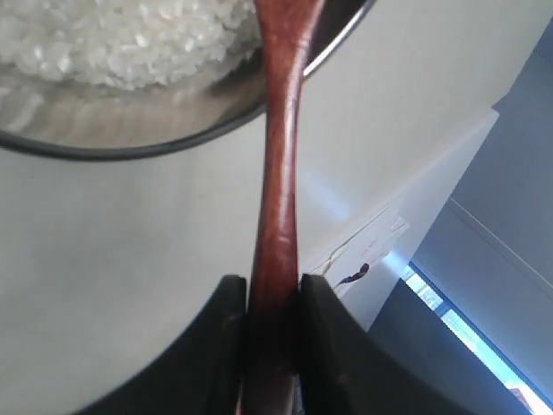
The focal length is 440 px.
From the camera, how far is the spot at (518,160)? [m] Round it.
1.01
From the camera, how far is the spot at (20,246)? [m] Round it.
0.20
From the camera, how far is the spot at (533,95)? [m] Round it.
0.88
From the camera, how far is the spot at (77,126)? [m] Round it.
0.10
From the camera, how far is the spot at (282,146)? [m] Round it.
0.10
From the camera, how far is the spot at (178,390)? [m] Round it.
0.07
